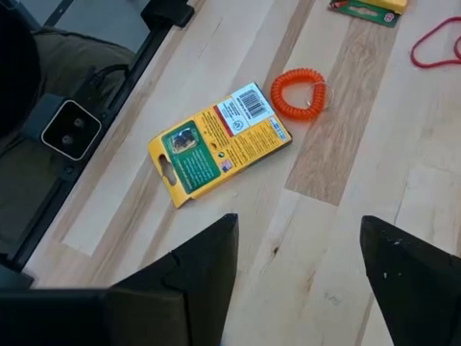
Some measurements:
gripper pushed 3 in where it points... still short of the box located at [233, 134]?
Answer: Yes.
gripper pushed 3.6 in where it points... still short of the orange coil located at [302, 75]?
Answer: Yes.
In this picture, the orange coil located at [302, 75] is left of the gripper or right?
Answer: Right.
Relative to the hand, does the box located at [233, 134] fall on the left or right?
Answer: Left.
